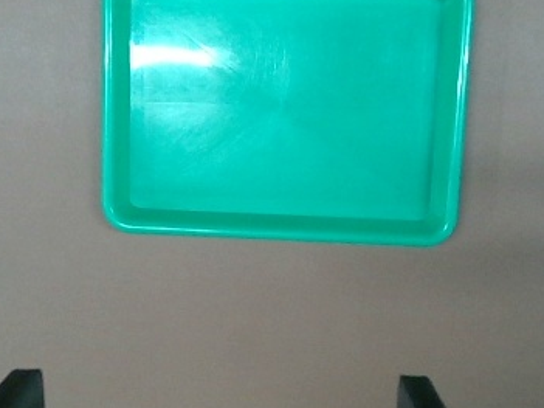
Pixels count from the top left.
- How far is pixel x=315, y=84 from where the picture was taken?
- 575 mm
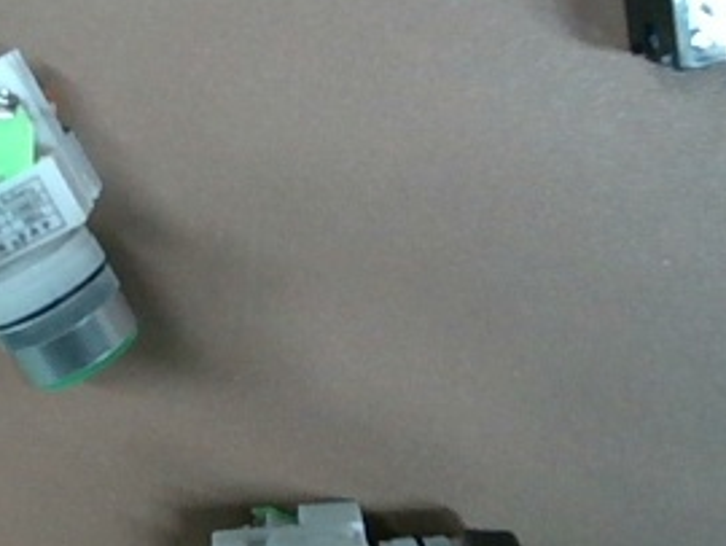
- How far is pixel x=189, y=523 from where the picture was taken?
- 244 mm
